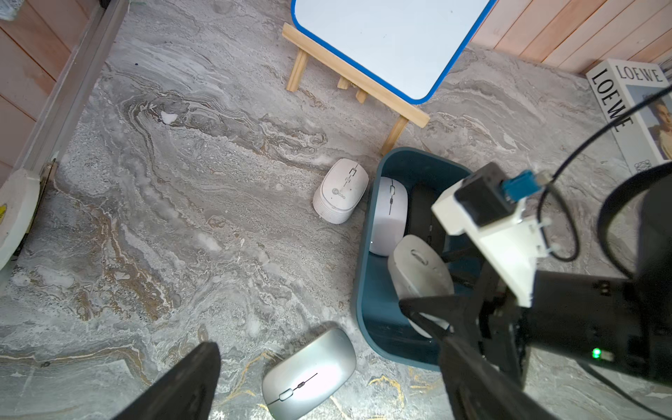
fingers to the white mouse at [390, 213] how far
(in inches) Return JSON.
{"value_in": 9.4}
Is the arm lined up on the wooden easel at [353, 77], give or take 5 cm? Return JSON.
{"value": false}
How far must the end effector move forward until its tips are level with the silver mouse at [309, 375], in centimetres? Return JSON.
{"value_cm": 9.4}
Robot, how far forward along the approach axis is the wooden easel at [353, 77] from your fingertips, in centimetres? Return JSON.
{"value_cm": 28.1}
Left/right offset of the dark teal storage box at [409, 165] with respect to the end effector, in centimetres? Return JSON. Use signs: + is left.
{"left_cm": -10.9}
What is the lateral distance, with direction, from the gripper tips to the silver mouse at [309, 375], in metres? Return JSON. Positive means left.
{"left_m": 0.025}
